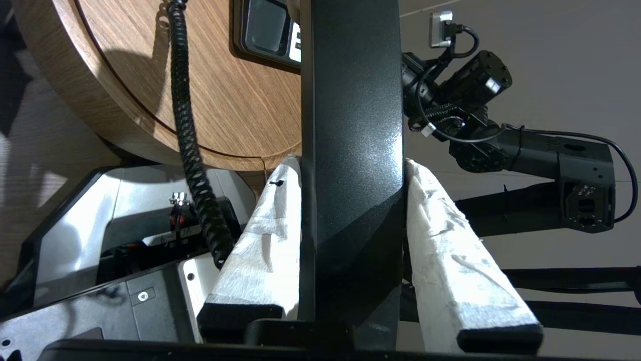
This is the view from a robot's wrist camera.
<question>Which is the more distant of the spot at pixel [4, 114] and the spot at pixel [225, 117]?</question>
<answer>That would be the spot at pixel [4, 114].</answer>
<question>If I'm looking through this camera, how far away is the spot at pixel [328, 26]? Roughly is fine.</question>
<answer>Close to 0.10 m.</answer>
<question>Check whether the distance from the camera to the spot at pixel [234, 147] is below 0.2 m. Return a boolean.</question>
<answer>False</answer>
